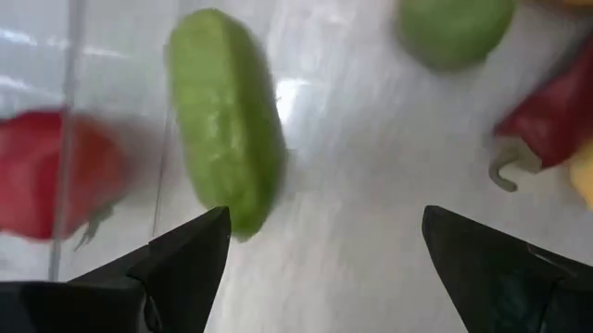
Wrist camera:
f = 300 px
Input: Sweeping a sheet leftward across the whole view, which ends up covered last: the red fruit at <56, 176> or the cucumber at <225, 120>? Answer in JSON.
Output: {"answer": "the red fruit"}
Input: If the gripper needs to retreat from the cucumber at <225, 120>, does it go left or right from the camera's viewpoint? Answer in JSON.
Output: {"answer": "right"}
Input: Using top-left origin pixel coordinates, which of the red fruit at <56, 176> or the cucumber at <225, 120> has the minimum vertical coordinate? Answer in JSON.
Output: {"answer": "the cucumber"}
